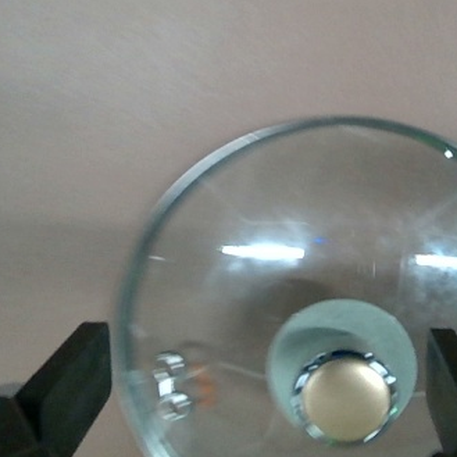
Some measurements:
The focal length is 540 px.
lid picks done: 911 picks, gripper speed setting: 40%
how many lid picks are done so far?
911 picks are done so far.
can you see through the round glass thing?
yes, it's clear
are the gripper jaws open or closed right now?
open
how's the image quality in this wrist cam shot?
It's a bit soft and grainy, with bright light reflections on the glass.
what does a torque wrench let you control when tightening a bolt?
how much torque is applied
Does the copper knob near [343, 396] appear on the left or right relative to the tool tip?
Confirmed: right.
